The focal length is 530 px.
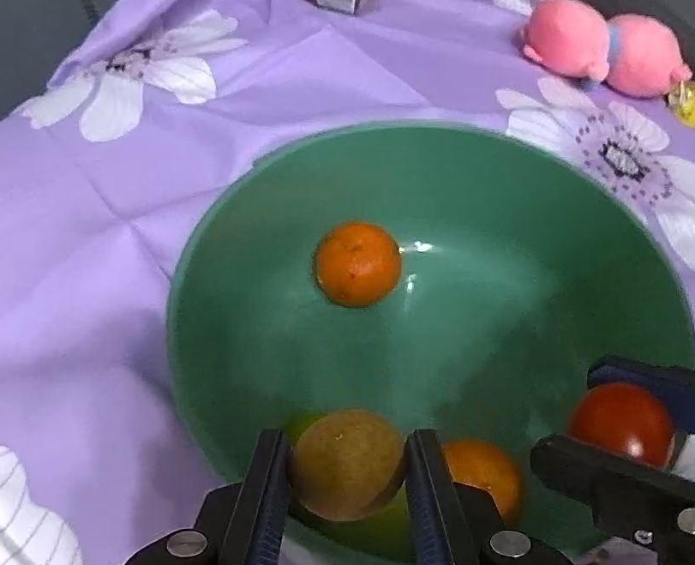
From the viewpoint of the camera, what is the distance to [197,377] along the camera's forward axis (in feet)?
0.58

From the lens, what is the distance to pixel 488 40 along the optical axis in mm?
510

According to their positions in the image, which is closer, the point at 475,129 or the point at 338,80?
the point at 475,129

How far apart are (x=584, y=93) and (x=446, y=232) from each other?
31.1 centimetres

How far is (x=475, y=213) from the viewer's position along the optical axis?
0.27 meters

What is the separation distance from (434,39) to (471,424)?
1.341 feet

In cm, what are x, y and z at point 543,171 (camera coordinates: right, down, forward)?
(9.4, -5.4, 23.9)

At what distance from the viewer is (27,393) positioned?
21.2 cm

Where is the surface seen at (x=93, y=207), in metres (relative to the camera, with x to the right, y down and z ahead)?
(-0.162, -0.050, 0.310)

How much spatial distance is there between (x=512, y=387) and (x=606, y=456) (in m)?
0.13

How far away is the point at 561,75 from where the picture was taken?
0.48 m

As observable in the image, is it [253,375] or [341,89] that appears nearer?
[253,375]

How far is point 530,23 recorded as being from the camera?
469mm

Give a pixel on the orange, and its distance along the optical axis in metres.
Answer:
(356,264), 0.252 metres

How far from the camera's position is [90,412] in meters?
0.20

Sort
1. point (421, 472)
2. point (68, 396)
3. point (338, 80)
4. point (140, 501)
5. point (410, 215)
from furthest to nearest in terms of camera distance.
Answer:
point (338, 80) > point (410, 215) > point (68, 396) > point (140, 501) > point (421, 472)

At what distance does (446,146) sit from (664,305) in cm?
12.8

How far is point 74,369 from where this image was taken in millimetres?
220
